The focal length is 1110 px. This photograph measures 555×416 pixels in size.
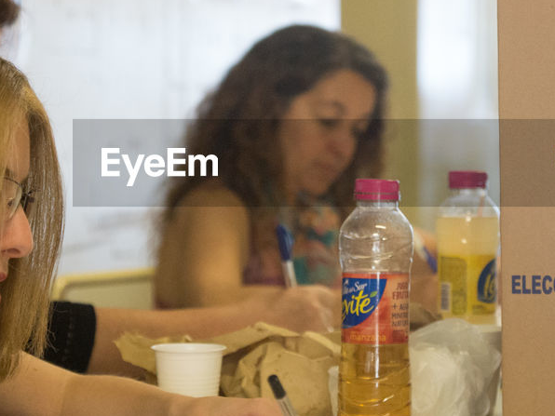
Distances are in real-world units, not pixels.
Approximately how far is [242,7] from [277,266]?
1.26 metres

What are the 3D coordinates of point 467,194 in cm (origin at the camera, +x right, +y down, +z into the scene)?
(29, -2, 170)

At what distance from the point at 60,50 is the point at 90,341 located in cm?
92

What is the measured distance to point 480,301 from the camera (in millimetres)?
1573

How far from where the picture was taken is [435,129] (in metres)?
5.85

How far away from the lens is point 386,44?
532 centimetres

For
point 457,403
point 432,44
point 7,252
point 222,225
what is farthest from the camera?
point 432,44

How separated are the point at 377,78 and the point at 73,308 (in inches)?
45.6

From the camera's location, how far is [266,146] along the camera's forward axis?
2337mm

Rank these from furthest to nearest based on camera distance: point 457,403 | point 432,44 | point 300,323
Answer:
point 432,44 > point 300,323 > point 457,403

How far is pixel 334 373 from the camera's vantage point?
3.72 feet

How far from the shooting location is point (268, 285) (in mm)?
2227

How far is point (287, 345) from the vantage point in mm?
1199

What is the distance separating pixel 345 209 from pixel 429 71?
3.18m

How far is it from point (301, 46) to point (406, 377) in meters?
1.42

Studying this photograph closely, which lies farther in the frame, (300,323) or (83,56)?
(83,56)

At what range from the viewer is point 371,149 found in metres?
2.54

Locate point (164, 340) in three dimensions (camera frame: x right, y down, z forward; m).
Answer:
(-0.13, 0.16, 1.31)

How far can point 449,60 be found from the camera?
5.99 meters

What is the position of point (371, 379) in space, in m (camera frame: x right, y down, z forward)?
(0.09, 0.16, 1.06)

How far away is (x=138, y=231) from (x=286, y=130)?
556 millimetres

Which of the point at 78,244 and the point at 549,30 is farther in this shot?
the point at 78,244
